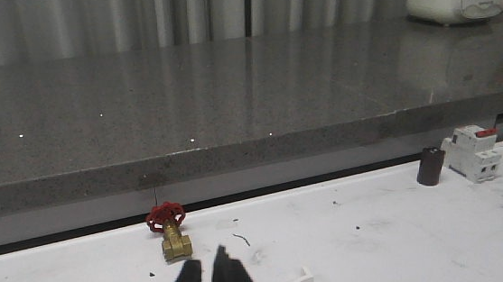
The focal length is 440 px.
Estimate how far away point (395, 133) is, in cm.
68.4
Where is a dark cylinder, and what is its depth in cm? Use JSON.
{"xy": [432, 156], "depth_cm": 64.2}
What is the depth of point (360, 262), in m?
0.52
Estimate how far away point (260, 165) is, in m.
0.64
